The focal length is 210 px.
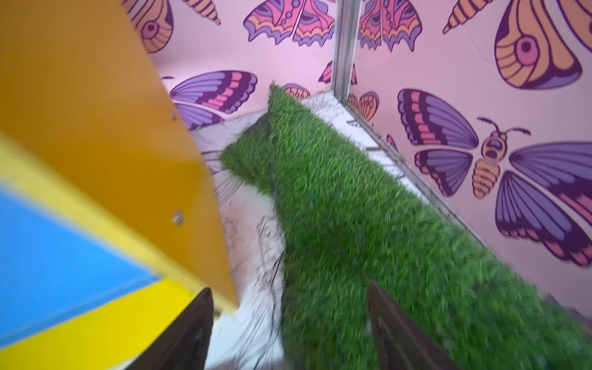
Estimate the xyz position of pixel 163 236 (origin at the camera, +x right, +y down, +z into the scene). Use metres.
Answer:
(-0.076, 0.030, 0.124)

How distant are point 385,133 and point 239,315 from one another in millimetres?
400

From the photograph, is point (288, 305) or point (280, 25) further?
point (280, 25)

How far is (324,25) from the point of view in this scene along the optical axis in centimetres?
43.4

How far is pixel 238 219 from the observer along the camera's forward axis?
12.08 inches

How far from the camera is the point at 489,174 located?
0.883ft

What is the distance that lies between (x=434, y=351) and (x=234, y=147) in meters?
0.337

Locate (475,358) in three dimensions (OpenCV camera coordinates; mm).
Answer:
(146, 130, 164)

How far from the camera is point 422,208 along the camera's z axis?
0.213 metres

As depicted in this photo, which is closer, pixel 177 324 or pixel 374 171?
pixel 177 324

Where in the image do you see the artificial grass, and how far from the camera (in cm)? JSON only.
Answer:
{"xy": [352, 208], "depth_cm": 23.1}

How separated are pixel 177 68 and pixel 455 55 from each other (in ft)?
1.466

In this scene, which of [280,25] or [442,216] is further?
[280,25]

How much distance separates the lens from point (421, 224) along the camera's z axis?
0.205 metres

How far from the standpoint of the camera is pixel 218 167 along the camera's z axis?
1.227 ft

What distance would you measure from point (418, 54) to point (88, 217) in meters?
0.402

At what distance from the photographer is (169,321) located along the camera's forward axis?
19.9 centimetres

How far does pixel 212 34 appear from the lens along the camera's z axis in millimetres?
378
